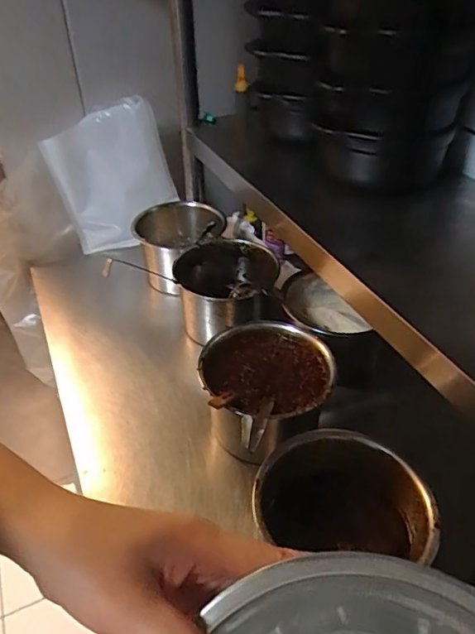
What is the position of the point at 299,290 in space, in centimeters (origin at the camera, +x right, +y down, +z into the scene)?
(9.4, -4.1, 74.8)

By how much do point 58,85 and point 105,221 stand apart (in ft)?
0.79

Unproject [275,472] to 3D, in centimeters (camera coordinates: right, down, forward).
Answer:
(3.7, 14.8, 47.1)

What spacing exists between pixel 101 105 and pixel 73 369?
46.4cm

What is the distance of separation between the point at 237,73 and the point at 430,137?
1.376ft

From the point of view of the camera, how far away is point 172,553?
0.22m

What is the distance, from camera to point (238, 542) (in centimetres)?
22.7

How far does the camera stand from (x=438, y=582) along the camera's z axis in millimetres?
203

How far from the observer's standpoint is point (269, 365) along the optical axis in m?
0.58

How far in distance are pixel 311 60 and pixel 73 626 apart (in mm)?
1180

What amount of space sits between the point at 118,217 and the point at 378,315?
625 mm

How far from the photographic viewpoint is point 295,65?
0.68 m

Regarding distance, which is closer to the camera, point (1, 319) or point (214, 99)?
point (214, 99)

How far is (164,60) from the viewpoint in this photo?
0.80 m

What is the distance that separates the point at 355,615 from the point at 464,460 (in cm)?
52.5

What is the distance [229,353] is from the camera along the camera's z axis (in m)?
0.60

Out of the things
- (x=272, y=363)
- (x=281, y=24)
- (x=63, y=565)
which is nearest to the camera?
(x=63, y=565)

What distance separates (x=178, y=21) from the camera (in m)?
0.75

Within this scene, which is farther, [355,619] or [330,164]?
[330,164]

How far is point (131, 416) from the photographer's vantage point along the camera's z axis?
623 millimetres

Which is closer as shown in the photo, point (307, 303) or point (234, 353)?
point (234, 353)

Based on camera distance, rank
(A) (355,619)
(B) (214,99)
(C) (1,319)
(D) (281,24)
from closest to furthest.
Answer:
(A) (355,619)
(D) (281,24)
(B) (214,99)
(C) (1,319)

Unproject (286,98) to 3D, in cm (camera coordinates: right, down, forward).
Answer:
(7.1, -31.5, 70.9)
